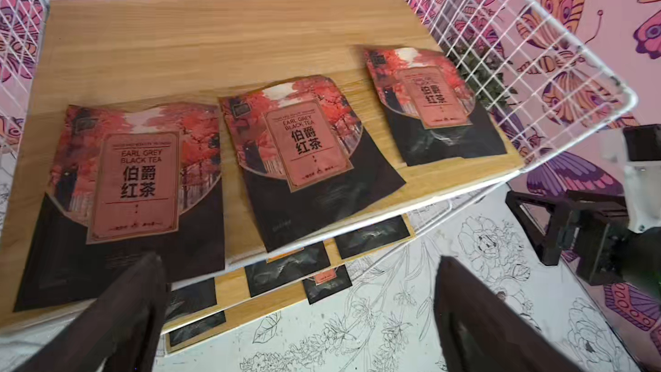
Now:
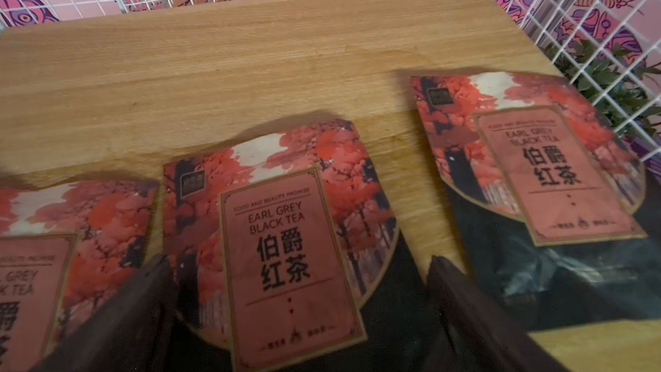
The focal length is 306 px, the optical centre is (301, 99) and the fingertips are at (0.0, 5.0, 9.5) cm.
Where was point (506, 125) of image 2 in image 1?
[413, 75]
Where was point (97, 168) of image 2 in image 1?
[173, 99]
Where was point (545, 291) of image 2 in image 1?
[428, 148]
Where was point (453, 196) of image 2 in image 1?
[387, 110]
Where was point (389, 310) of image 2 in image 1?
[362, 157]
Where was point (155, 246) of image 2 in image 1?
[224, 139]
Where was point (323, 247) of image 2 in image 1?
[326, 134]
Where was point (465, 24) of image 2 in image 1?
[391, 19]
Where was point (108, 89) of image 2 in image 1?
[162, 50]
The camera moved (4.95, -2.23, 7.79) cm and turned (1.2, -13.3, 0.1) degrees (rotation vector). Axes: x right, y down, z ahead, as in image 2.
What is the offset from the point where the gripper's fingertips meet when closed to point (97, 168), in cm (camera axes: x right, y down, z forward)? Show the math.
In image 1: (173, 99)
Lens distortion: small
Corrected for the turn = (173, 99) rotated by (-1.2, 13.3, -0.1) degrees = (250, 105)
Shift in x = 250 - 97 = 153 px
Pixels from centre = 250 - 301 = -51 px
Depth = (focal length * move right - pixels from centre * move ahead) / shift = (306 * 4.95 - (-51) * 7.79) / 153 = (1514.7 - (-397.29)) / 153 = 1911.99 / 153 = 12.5 cm
Right of the camera = (x - centre x) * depth / focal length = (97 - 301) * 12.5 / 306 = -8.3 cm
Down from the camera = (y - centre y) * depth / focal length = (168 - 99) * 12.5 / 306 = 2.8 cm
Offset = (right, down, depth) - fingertips = (-8.3, 2.8, 12.5) - (0.0, 5.0, 9.5) = (-8.3, -2.2, 3.0) cm
Would the fingertips close on that exact spot? no
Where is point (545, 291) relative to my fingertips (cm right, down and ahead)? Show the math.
In image 1: (428, 148)
Lens distortion: small
Corrected for the turn = (428, 148) rotated by (-1.2, 13.3, -0.1) degrees = (523, 162)
Shift in y = 162 - 291 = -129 px
Pixels from centre = 162 - 99 = 63 px
Depth = (focal length * move down - pixels from centre * move ahead) / shift = (306 * (-2.23) - 63 * 7.79) / (-129) = (-682.38 - 490.77) / (-129) = -1173.15 / (-129) = 9.1 cm
Right of the camera ≈ 7.3 cm
Down from the camera ≈ 5.3 cm
Offset = (right, down, depth) - fingertips = (7.3, 5.3, 9.1) - (0.0, 5.0, 9.5) = (7.3, 0.3, -0.4) cm
Would the fingertips close on that exact spot? no
